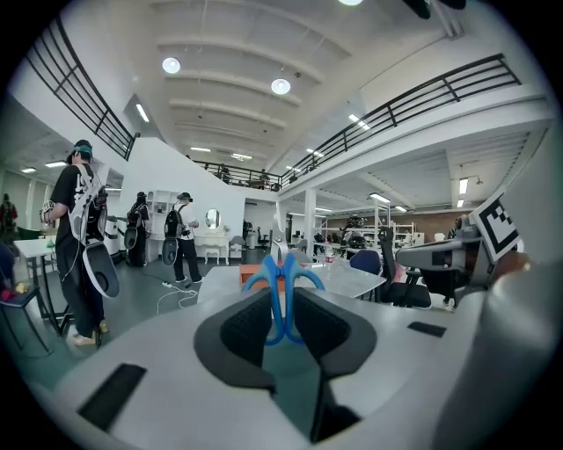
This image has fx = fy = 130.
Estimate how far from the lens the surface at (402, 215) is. 489 centimetres
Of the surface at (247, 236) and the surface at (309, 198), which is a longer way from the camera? The surface at (247, 236)
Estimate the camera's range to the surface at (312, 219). 390 centimetres
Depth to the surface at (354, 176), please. 277 centimetres
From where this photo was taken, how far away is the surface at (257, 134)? 626 centimetres
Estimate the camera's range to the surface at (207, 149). 648 centimetres
